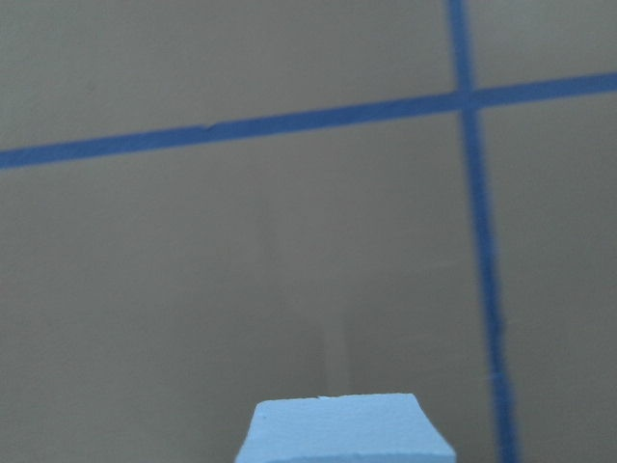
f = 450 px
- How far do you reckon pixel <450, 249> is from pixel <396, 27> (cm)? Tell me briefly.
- Close to 11.9 cm.
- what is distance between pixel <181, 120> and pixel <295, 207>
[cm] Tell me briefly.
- approx 7.6 cm
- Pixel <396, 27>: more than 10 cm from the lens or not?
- Yes
